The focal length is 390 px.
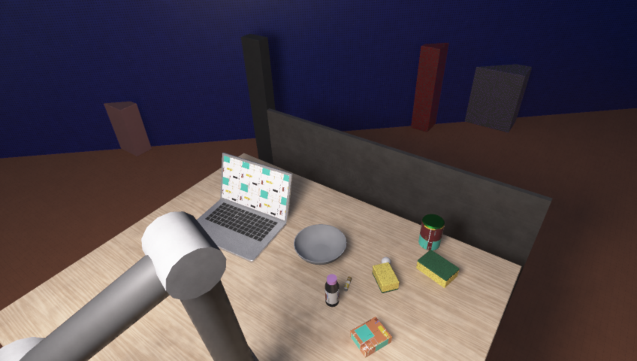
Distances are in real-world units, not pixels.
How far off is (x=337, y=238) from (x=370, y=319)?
33.9cm

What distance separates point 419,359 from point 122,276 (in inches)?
31.57

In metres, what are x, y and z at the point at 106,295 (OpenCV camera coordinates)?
(-0.315, 0.170, 0.582)

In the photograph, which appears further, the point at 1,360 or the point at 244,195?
the point at 244,195

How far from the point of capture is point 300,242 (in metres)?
1.375

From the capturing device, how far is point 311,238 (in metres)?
1.404

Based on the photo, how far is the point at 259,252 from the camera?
4.468 ft

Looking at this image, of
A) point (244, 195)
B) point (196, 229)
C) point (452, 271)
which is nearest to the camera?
point (196, 229)

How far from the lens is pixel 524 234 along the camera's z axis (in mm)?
1457

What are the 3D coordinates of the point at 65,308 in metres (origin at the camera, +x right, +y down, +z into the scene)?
(-0.782, 0.396, 1.214)

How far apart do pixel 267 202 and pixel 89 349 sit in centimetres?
93.3

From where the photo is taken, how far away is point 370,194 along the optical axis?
1.826 m

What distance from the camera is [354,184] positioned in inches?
73.15

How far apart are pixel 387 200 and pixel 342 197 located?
276 mm

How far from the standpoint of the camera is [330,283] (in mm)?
1133

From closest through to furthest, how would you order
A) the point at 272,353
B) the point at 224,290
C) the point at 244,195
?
1. the point at 224,290
2. the point at 272,353
3. the point at 244,195

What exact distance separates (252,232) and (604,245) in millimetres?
2180

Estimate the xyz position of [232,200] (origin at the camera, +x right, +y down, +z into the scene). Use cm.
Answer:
(-34.5, 8.0, 157.6)

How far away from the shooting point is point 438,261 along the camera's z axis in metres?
1.269

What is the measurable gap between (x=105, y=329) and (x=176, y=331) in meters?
0.608

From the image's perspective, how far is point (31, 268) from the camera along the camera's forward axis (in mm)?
2357

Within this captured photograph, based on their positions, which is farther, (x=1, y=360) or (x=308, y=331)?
(x=308, y=331)

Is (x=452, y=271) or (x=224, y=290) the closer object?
(x=224, y=290)
